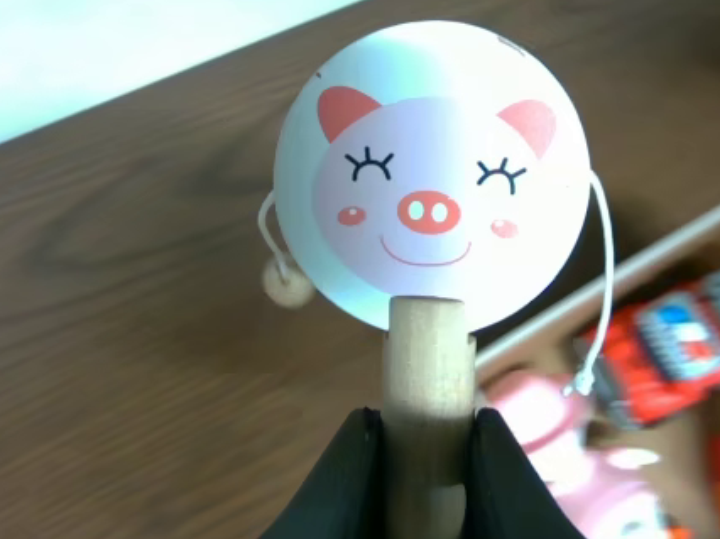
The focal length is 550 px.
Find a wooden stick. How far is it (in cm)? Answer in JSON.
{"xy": [428, 411], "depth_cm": 8.1}
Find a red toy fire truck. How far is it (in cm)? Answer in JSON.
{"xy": [693, 338], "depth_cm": 26.1}
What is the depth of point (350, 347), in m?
0.328
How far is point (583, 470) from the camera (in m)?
0.257
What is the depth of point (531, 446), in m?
0.254
